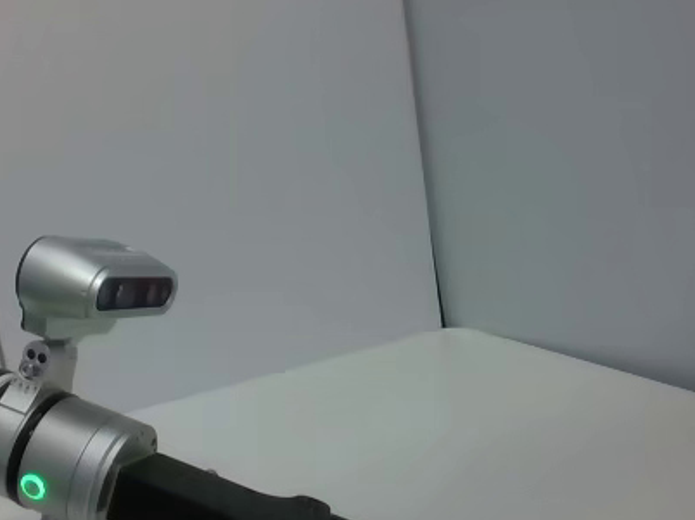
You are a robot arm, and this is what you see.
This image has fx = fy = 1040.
Need depth of the spot at x=11, y=398 from the camera.
A) 0.493m B) 1.028m
A)

The spot at x=621, y=363 — depth?
A) 1.125m B) 0.571m C) 0.801m
C)

Which sits closer to the camera, the spot at x=619, y=145 or the spot at x=457, y=358, in this frame?
A) the spot at x=619, y=145 B) the spot at x=457, y=358
A)

How far from the camera would you say the spot at x=369, y=367 is?
A) 1.273m B) 0.900m
B)

Taking depth into account, what's the distance between the spot at x=275, y=97 and the spot at x=621, y=363?
A) 0.357m B) 0.095m C) 0.148m D) 0.229m
A)

What's the depth to the spot at x=645, y=327?
A) 0.770m B) 0.420m C) 0.125m D) 0.229m
A)

Find the distance between the spot at x=275, y=97 and the camera.
A) 0.894m B) 7.669m C) 1.830m D) 3.746m
A)

